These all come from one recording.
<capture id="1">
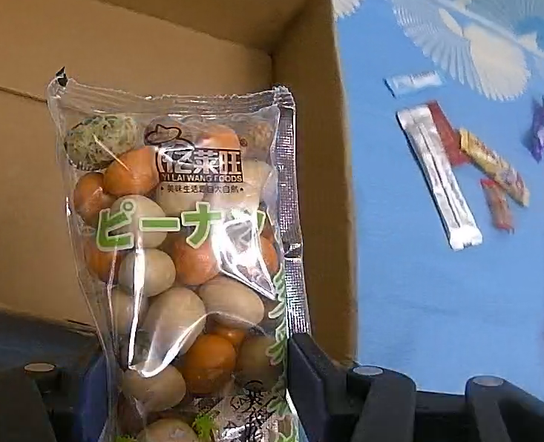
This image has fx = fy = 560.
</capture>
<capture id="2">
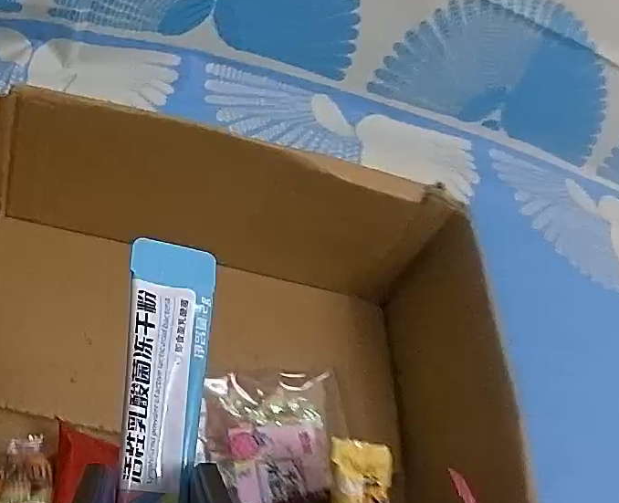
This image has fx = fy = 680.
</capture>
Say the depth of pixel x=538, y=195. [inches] Around 26.5 in.
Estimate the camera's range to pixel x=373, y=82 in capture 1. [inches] Roughly 23.7 in from the viewpoint.
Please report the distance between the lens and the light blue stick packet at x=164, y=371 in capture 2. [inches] 6.1 in.
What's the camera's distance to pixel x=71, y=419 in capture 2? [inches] 12.9 in.
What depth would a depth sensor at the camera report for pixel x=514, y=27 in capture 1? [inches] That's 30.5 in.
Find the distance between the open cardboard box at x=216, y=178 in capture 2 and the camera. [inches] Looks like 15.2 in.
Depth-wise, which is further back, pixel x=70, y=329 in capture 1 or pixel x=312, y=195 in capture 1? It would be pixel x=312, y=195 in capture 1.
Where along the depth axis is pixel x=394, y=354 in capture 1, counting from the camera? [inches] Depth: 17.5 in.
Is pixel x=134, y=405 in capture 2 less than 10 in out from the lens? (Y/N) Y
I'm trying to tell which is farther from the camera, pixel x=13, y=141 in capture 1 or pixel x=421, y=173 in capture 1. Pixel x=421, y=173 in capture 1 is the more distant one.
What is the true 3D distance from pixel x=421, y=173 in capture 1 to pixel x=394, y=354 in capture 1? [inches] Estimated: 8.1 in.
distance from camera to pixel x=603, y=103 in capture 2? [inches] I'd say 26.6 in.
